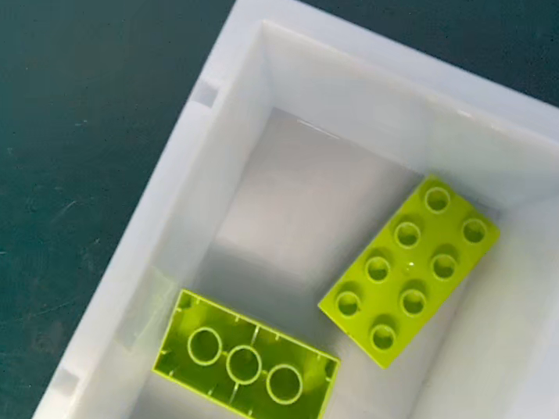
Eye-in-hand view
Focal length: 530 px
nearer the camera, the surface at [74, 116] or the surface at [305, 73]: surface at [305, 73]
farther target (the surface at [316, 86], the surface at [436, 320]): surface at [436, 320]
spatial distance the surface at [316, 86] to the green brick near [245, 366] (inches): 3.9
Euclidean the surface at [305, 73]–the surface at [436, 320] (inches): 4.1
point-to-point distance the surface at [74, 116]–the surface at [309, 363] (inches): 5.7
